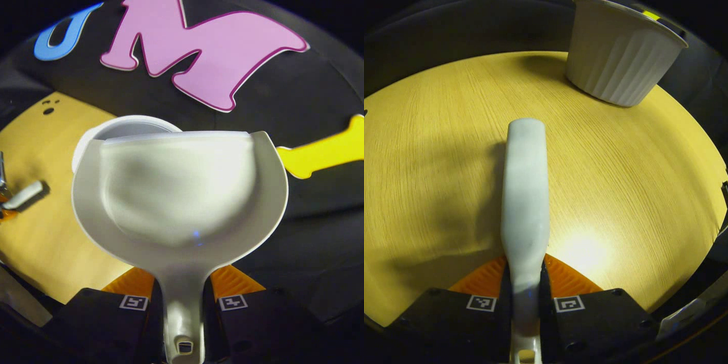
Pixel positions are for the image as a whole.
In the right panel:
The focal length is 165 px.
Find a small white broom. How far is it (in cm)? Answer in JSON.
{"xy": [525, 187], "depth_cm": 11.4}
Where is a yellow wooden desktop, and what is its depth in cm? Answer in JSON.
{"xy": [410, 173], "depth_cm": 15.7}
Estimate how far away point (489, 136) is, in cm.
18.1
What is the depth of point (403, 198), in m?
0.146
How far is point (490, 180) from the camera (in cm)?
16.4
